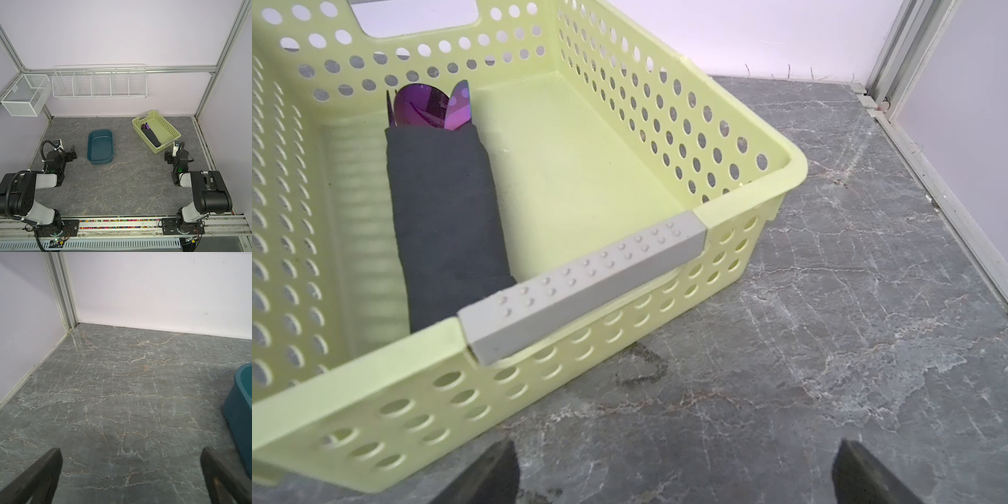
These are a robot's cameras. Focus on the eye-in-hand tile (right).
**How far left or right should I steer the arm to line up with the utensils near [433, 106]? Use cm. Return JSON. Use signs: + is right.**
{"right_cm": -17.2}

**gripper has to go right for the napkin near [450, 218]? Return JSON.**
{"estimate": false}

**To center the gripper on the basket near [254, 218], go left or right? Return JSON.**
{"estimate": "left"}

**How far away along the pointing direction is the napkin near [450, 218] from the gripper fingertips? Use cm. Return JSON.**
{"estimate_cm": 12.5}

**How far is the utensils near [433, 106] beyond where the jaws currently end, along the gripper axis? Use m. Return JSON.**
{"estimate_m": 0.223}

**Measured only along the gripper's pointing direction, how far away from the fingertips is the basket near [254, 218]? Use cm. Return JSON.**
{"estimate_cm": 8.0}

